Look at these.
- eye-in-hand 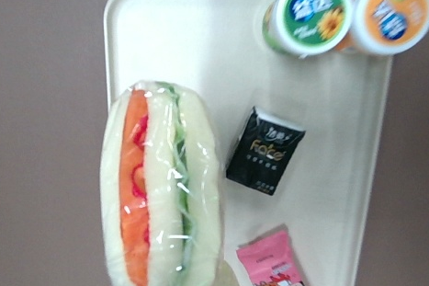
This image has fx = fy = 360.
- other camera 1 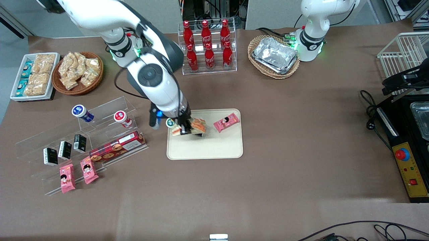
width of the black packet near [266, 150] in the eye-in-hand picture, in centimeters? 5.1 cm
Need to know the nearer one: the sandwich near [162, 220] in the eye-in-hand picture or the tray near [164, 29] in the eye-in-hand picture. the sandwich
